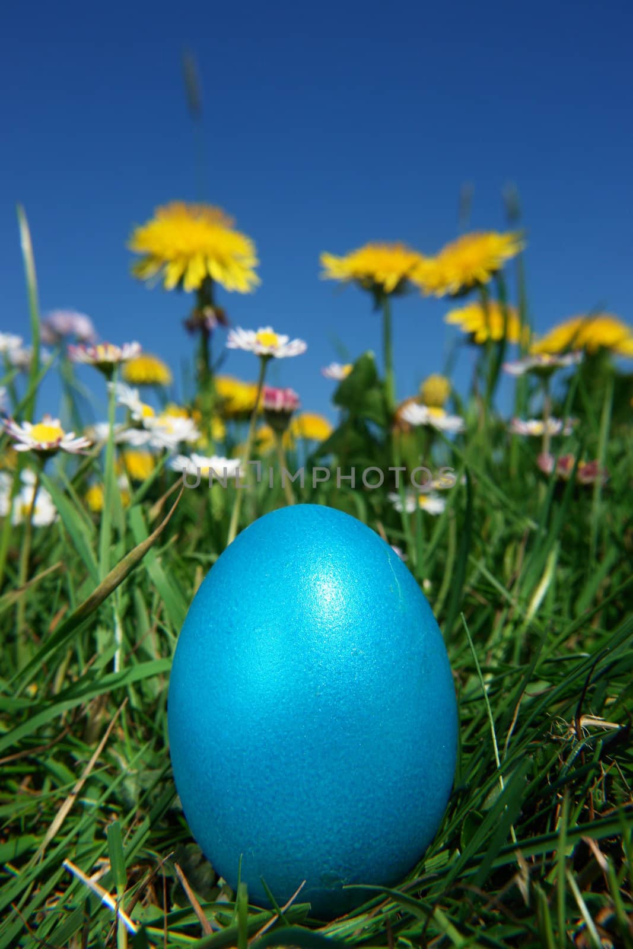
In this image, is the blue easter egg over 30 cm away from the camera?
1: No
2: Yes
1
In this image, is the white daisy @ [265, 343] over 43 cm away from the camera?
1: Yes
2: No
2
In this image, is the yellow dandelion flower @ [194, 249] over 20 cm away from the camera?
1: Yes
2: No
1
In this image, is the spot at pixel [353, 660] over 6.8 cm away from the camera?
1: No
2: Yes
2
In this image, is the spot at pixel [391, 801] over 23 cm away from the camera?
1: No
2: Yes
1
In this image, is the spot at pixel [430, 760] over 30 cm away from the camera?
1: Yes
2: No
2
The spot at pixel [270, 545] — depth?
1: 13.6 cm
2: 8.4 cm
1
